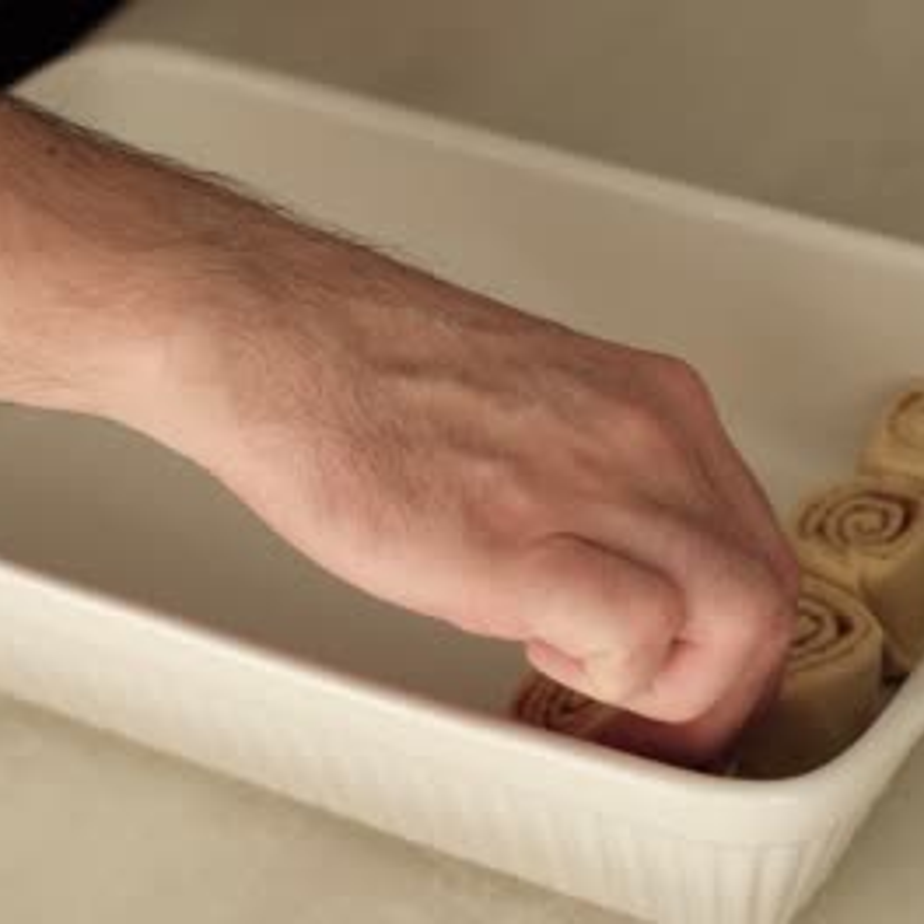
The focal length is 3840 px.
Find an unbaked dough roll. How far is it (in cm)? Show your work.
Position in the image: (817, 687)
Edge pixels: (775, 778), (855, 596)
Size in pixels = √((855 − 775)² + (778 − 596)²) = 199 px
True size ≈ 4.6 cm
Depth = focal length × true size ÷ size in pixels = 3840 × 4.6 ÷ 199 = 88.8 cm
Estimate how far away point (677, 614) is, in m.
0.791
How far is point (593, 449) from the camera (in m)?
0.809
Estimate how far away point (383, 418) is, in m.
0.810
